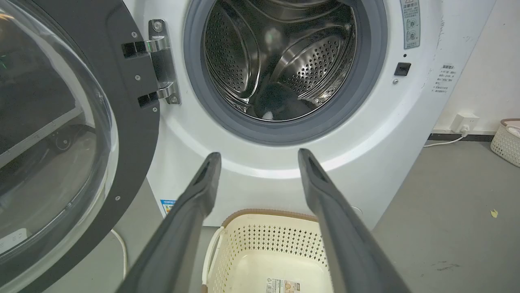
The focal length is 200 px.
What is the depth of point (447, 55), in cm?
30.3
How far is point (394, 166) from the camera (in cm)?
43.1
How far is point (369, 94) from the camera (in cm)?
37.1
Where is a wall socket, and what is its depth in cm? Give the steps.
Position in the image: (464, 119)
Edge pixels: (459, 132), (469, 113)
Span in pixels = sqrt((469 - 459)^2 + (132 - 113)^2) = 21 px
Actual span: about 9.9 cm
Distance = focal length * actual span / span in pixels = 200 * 9.9 / 21 = 94.3 cm
